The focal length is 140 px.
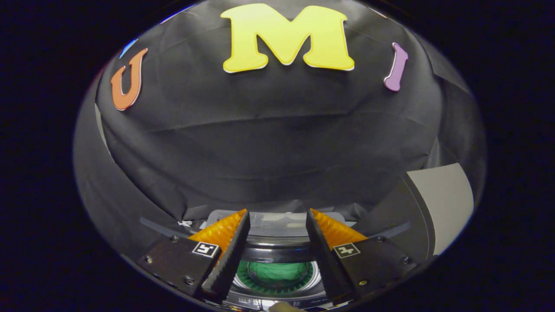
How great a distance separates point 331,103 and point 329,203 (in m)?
0.738

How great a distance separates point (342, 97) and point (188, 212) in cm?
120.9

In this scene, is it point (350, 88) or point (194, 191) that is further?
point (194, 191)

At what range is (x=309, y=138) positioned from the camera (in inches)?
19.01

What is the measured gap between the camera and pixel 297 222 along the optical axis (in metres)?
0.276

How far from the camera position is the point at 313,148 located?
51.7 cm

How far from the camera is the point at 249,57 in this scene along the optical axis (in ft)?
0.870

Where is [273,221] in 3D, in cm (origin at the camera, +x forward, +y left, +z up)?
(28.2, 1.7, -16.5)

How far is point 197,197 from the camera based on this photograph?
27.81 inches

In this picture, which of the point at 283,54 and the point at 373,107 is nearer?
the point at 283,54

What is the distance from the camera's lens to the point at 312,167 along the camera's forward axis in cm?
59.2

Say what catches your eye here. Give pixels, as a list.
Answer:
- washing machine (277, 260)

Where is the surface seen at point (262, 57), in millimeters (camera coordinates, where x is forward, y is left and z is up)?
(271, 49, 299)

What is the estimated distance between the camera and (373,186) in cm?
72.7

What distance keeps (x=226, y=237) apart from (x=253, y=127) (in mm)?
390

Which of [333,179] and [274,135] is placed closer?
[274,135]

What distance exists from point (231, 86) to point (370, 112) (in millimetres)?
486

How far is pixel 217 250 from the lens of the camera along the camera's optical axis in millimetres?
63
